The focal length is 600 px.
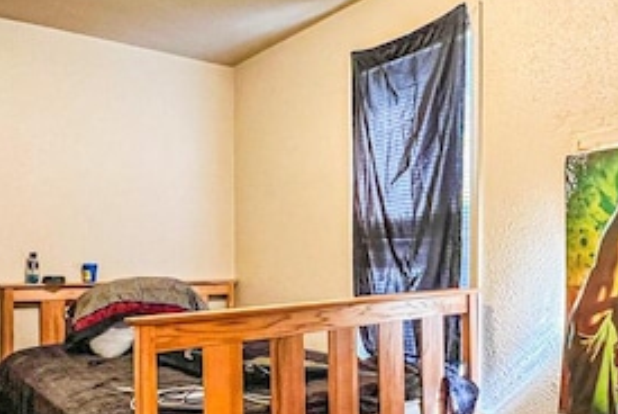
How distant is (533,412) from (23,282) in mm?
2599

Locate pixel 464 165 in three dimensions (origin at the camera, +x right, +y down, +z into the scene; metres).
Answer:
(0.65, -0.16, 2.51)

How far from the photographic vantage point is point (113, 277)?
11.4 ft

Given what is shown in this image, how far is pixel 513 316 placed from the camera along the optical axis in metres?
2.28

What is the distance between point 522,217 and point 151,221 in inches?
88.3

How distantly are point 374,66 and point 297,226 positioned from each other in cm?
101

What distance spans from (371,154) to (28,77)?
1.90m

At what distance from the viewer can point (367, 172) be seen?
9.64ft

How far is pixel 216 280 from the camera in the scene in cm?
390

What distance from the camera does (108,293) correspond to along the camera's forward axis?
10.1ft

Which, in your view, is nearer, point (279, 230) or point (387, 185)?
point (387, 185)

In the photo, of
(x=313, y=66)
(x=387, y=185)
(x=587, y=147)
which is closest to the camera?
(x=587, y=147)

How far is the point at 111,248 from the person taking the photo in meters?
3.50

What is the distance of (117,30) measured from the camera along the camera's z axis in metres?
3.45

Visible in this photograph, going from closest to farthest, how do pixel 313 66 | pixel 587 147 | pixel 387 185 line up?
pixel 587 147, pixel 387 185, pixel 313 66

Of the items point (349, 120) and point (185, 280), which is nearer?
point (349, 120)

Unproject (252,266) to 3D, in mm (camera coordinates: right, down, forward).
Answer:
(-357, 396, 3814)

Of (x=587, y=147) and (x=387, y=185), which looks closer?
(x=587, y=147)

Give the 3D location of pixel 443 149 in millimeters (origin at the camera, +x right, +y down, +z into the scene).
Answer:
(575, -231, 2577)

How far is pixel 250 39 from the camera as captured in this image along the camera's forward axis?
3.62 m

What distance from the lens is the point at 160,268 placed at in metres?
3.68

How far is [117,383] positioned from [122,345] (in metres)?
0.64

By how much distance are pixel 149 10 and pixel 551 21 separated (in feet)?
6.45
